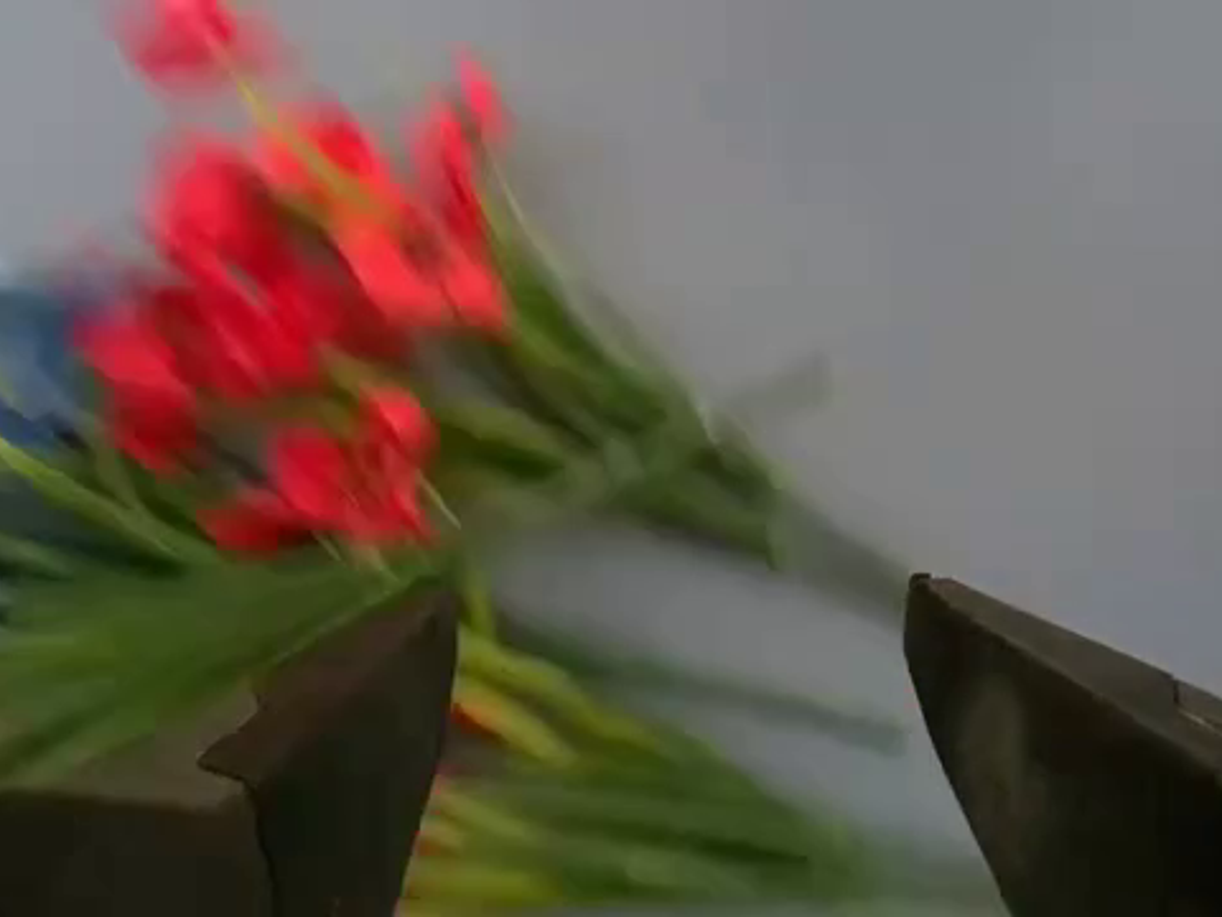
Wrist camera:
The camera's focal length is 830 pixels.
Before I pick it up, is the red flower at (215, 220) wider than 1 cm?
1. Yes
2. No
1

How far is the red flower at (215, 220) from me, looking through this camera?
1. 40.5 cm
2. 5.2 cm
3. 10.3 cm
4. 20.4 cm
4

